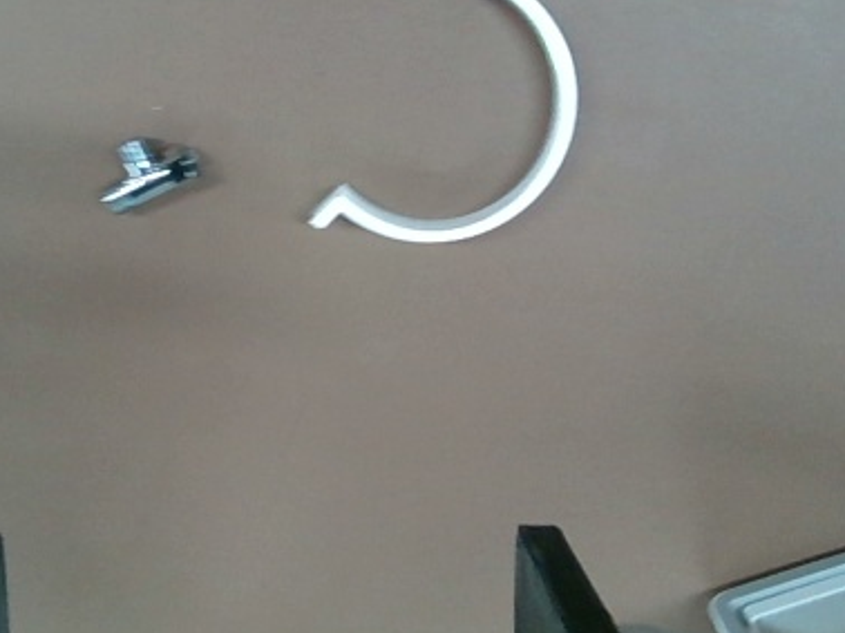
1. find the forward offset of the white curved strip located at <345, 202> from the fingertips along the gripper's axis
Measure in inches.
13.7 inches
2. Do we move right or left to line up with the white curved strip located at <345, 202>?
right
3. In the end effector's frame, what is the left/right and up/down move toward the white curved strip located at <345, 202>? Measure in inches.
1.0 inches to the right; 1.7 inches up
